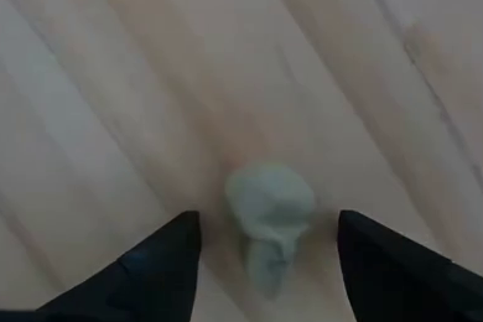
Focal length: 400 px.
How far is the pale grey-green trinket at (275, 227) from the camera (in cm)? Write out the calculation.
Physical span ~ 1.9 cm
Opposite edges: (245, 236), (313, 216)
Span in the image = sqrt((313 - 245)**2 + (236 - 216)**2) = 71 px
Depth = focal length * physical span / span in the image = 400 * 1.9 / 71 = 10.7 cm
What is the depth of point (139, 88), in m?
0.106
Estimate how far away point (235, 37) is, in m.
0.105
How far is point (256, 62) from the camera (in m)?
0.106
